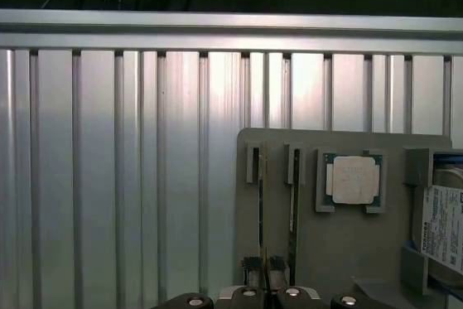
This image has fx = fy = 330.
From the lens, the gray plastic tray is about 12.2 inches away.
